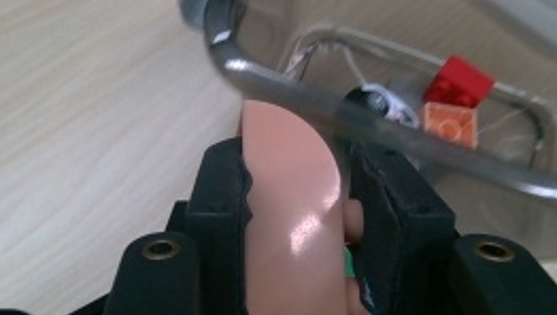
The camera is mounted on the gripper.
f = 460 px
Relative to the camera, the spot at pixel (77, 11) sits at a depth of 33 centimeters.
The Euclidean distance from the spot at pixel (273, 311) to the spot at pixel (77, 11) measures 31 centimeters.
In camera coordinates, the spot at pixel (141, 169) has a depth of 29 centimeters.
